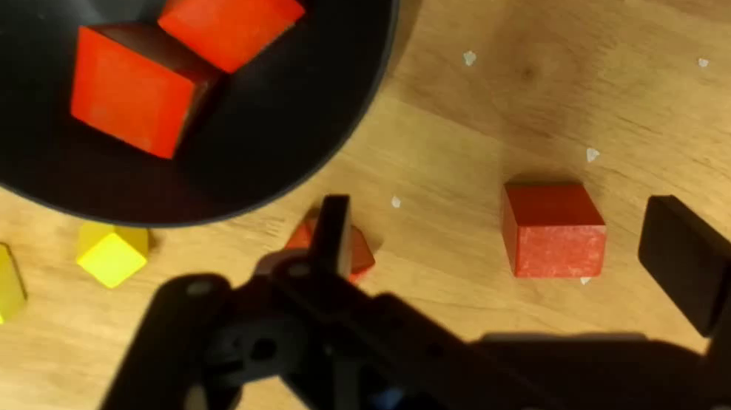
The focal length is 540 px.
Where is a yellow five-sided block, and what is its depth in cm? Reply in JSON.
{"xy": [111, 245], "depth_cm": 25.1}
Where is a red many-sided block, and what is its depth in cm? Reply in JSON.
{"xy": [144, 80], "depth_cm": 19.1}
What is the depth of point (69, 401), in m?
0.324
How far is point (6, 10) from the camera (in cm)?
20.6
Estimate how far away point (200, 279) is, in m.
0.106
